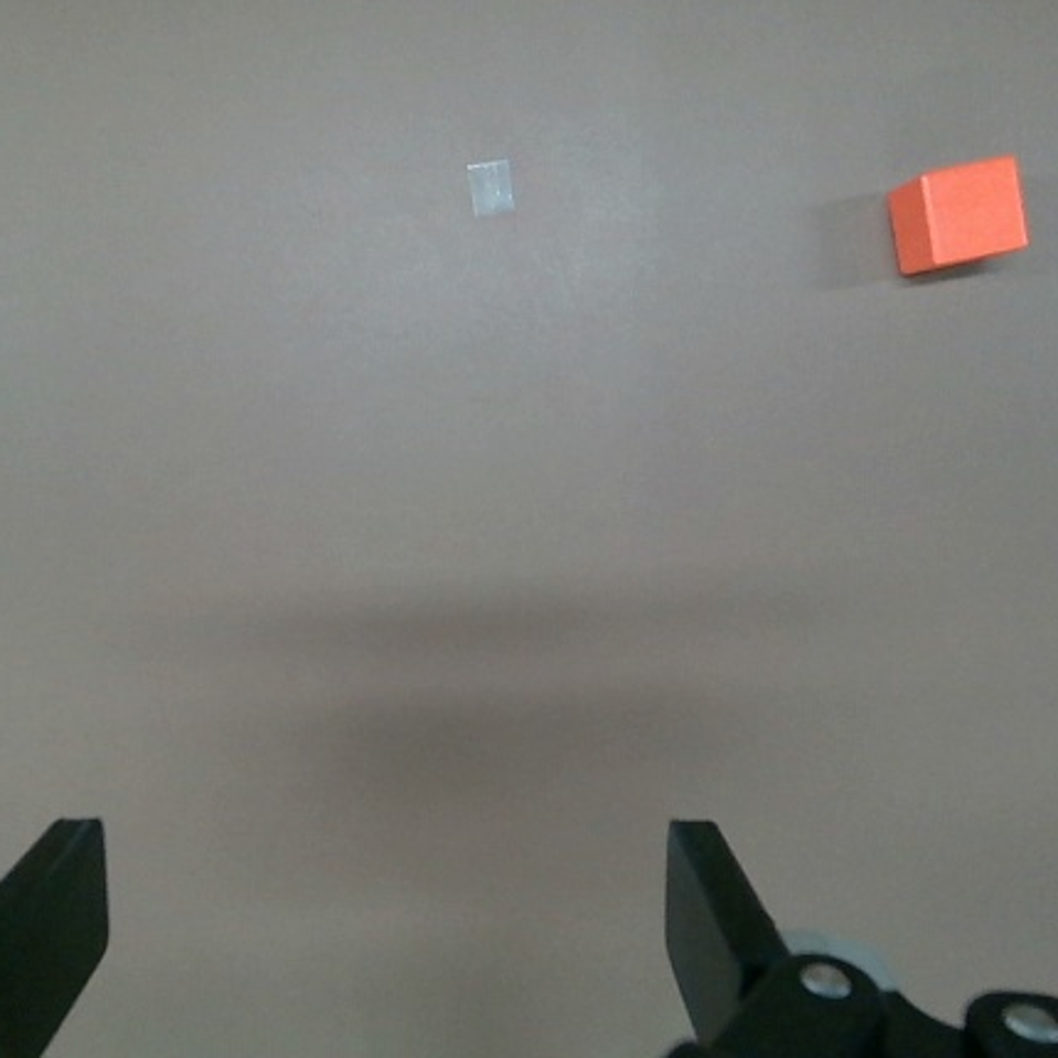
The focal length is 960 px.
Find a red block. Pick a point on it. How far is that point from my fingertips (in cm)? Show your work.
Where the fingertips would meet: pixel (391, 839), depth: about 16.4 cm
Red block: pixel (953, 215), depth: about 50.1 cm
Forward = object depth - fingertip depth = 50.1 - 16.4 = 33.7 cm
Right of the fingertips: about 27.6 cm
Down from the fingertips: about -20.2 cm
Straight-line distance = sqrt(forward^2 + right^2 + down^2) = sqrt(33.7^2 + 27.6^2 + (-20.2)^2) = 48.0 cm
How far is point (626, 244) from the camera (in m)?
0.552
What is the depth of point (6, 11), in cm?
56.4
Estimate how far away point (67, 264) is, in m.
0.577
